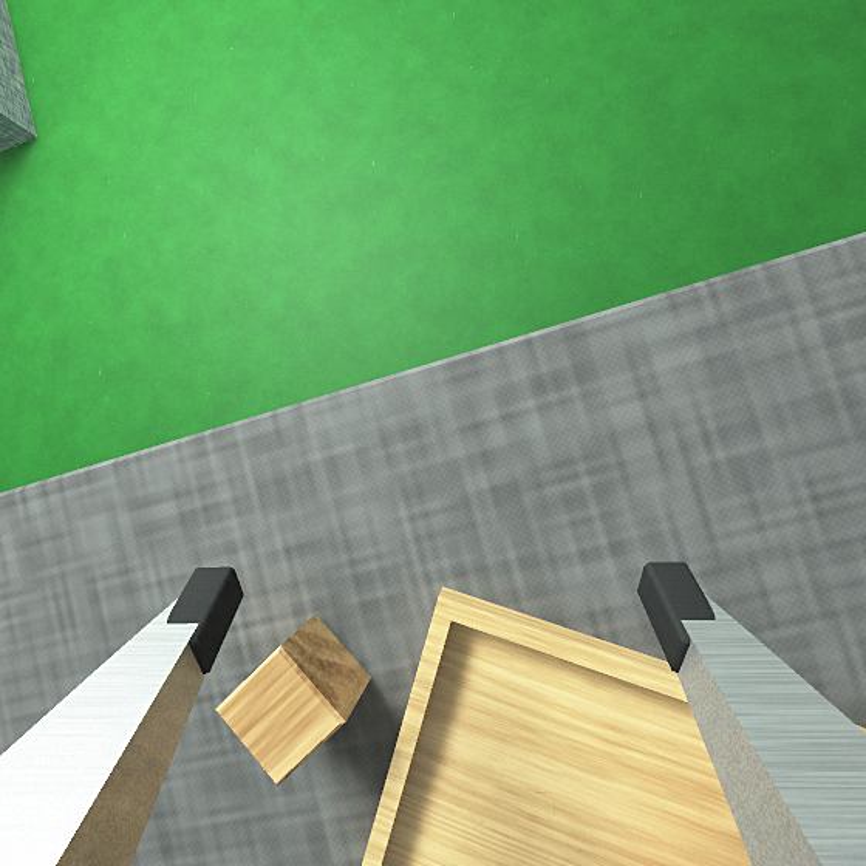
For the fingertips to be even with the point at 455,501, the arm must advance 2 inches.
The lateral correction needed for the point at 190,549 is to the left.
To line the gripper up with the cube near 296,699, it should move 2 inches left and 2 inches down.
Looking down the gripper's axis, the fingertips are behind the point at 190,549 by 2 inches.
The sideways correction needed to align the end effector with the point at 645,430 is 3 inches right.
